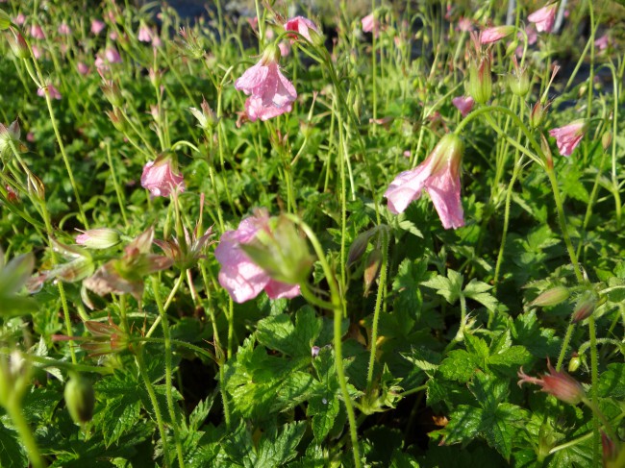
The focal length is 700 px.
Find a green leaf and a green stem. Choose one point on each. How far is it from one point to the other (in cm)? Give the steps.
Green leaf: at (289, 332), depth: about 26.5 cm
Green stem: at (378, 307), depth: about 23.7 cm
Offset in the image plane: about 3.3 cm
Depth offset = 26.5 - 23.7 = 2.8 cm
Total distance = sqrt(offset in the image plane^2 + depth offset^2) = sqrt(3.3^2 + 2.8^2) = 4.3 cm
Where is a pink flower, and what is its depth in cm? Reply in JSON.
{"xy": [433, 183], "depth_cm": 20.6}
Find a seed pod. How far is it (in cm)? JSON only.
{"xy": [80, 399], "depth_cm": 17.2}
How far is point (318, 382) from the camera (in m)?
0.249
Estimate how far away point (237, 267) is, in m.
0.191
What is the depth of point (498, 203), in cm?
33.6
